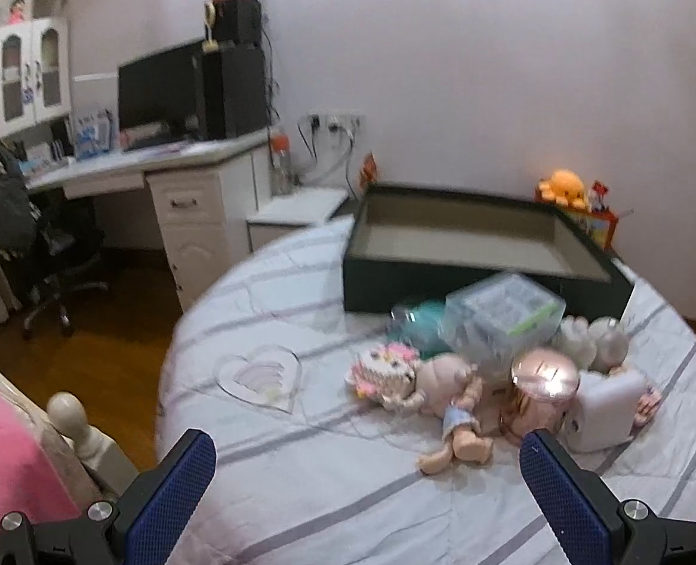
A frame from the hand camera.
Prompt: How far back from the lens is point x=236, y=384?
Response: 25.1 cm

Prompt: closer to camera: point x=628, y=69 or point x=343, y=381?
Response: point x=343, y=381

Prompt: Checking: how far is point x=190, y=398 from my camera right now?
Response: 24.2 cm

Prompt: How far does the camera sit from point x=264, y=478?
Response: 18.6 cm

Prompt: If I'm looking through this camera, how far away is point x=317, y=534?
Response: 15.7 cm

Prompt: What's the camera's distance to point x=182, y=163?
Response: 109.0 cm

